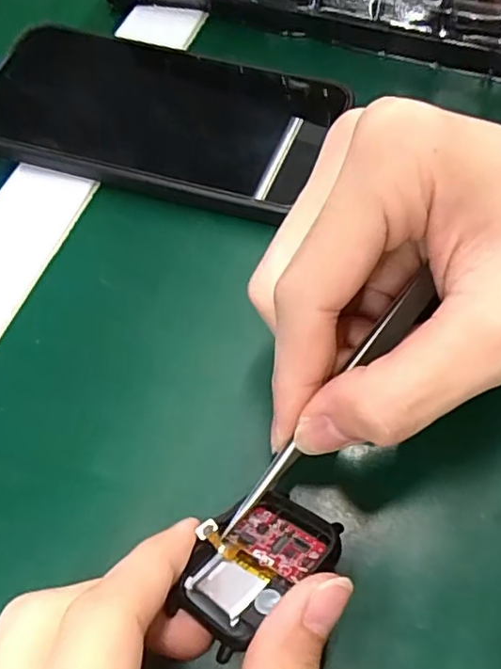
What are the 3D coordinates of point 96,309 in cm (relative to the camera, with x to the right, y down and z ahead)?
(-6.0, -0.9, 23.2)

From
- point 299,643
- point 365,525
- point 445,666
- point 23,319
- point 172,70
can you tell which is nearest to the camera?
point 299,643

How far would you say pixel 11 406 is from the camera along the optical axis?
0.213 metres

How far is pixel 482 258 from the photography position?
0.495 ft

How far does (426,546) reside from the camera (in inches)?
6.97

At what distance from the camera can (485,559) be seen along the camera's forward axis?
0.172 m

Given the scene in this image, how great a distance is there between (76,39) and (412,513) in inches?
10.22

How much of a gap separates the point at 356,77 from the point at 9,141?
0.163 meters

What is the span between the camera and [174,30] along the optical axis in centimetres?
33.3

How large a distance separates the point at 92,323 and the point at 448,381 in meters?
0.140

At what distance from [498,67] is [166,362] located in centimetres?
20.2

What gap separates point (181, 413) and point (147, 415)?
0.012m

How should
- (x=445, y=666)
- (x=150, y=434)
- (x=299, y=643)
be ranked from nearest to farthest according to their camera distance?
(x=299, y=643) < (x=445, y=666) < (x=150, y=434)

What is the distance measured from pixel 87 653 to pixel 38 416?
0.350 ft

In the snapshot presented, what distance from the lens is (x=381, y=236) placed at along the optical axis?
0.150 metres

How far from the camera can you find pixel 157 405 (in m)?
0.212

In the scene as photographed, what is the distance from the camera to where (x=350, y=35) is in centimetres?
28.9

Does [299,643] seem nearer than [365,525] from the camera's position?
Yes

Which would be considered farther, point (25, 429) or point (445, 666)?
point (25, 429)

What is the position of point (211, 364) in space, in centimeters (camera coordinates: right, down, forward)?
(-1.5, 1.2, 21.8)

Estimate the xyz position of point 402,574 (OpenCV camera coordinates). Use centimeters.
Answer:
(4.7, 7.5, 17.4)

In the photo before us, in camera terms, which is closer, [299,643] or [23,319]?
[299,643]

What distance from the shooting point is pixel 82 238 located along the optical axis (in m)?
0.251
